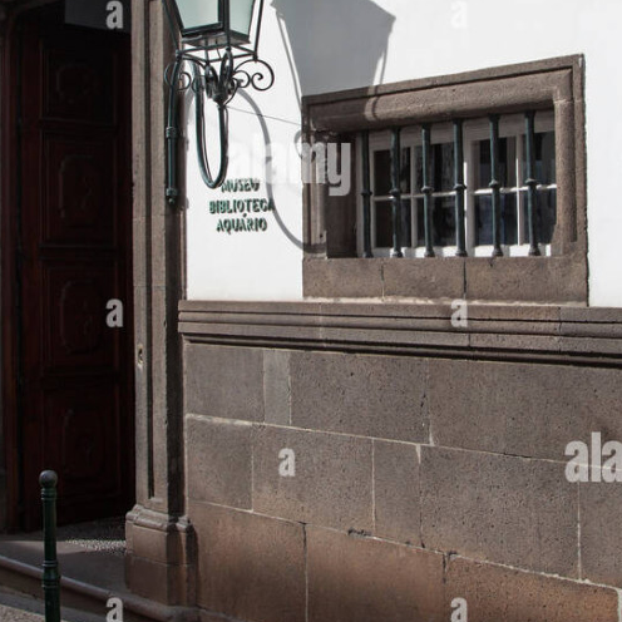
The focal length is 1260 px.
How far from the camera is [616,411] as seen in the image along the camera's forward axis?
16.0 feet

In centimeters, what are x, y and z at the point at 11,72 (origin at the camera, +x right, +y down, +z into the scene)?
(-214, -171, 891)

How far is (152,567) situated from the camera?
6.99m

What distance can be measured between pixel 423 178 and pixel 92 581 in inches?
130

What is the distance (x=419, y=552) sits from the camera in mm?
5677

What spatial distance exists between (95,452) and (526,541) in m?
4.87

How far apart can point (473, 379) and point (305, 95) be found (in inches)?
68.5

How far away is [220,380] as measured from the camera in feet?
22.0

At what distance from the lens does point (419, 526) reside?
18.6 feet

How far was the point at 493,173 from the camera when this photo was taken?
214 inches

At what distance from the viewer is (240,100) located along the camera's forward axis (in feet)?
21.8

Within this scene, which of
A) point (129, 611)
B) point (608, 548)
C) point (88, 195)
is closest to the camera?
point (608, 548)

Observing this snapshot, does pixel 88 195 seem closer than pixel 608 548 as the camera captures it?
No

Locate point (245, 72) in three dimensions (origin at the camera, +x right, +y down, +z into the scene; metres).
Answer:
(-0.34, -1.23, 6.42)

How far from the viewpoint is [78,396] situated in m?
9.32

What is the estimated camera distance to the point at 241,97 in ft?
21.8

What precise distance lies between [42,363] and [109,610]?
2.50 meters

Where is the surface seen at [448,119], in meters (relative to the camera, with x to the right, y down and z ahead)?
(0.62, -0.86, 5.64)

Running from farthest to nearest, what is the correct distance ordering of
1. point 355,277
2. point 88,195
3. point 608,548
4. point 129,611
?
point 88,195, point 129,611, point 355,277, point 608,548

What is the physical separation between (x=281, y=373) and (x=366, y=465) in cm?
71

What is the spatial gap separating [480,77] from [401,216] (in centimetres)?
84

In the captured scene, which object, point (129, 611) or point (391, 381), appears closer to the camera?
point (391, 381)
